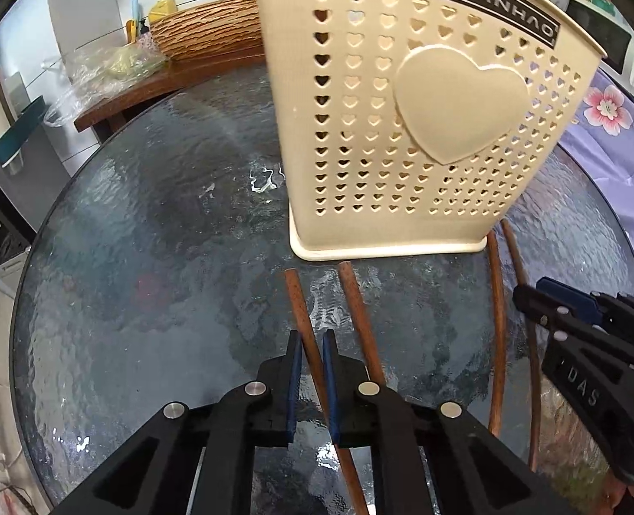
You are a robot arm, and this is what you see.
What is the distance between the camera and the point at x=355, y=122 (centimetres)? 8.0 centimetres
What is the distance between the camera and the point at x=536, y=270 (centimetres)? 15.1 centimetres
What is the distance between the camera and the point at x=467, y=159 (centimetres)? 9.4 centimetres
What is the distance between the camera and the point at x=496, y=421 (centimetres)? 9.8 centimetres
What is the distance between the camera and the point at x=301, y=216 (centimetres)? 12.5 centimetres
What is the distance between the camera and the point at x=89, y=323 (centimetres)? 12.9 centimetres
